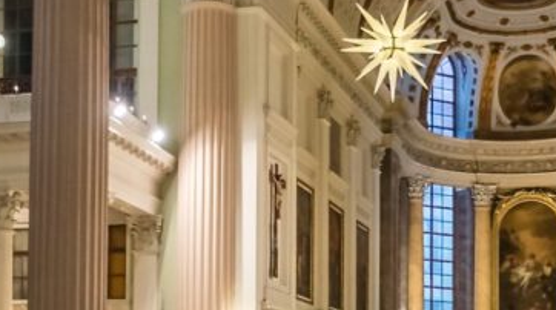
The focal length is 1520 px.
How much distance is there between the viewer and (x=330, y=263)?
111 ft

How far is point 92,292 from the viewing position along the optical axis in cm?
1624

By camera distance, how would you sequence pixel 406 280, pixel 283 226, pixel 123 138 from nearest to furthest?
pixel 123 138, pixel 283 226, pixel 406 280

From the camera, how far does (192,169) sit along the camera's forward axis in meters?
26.7

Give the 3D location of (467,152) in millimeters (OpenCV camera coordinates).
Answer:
(5658, -69, 45155)

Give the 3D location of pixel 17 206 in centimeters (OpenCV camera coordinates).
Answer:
(-410, 81, 2395)

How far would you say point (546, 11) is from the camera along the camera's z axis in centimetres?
4342

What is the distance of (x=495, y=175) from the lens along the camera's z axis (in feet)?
148

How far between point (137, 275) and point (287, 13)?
20.8 feet

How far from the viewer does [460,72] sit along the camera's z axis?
46.0 metres

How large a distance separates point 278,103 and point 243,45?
224cm

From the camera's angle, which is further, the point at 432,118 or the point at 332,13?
the point at 432,118

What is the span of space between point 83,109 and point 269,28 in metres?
12.0

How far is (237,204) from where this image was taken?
26.7 metres

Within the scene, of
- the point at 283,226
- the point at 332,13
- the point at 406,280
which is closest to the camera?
the point at 283,226

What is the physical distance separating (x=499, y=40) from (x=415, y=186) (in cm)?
524

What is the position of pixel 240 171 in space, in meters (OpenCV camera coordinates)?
(-0.67, 0.29, 26.97)

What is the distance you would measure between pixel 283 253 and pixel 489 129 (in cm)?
1825

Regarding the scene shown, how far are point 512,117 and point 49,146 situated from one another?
102ft

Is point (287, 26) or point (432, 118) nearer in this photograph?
point (287, 26)

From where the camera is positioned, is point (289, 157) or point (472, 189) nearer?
point (289, 157)

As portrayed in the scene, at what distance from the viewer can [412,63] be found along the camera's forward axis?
27.6m

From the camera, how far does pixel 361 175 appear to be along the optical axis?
3744 centimetres
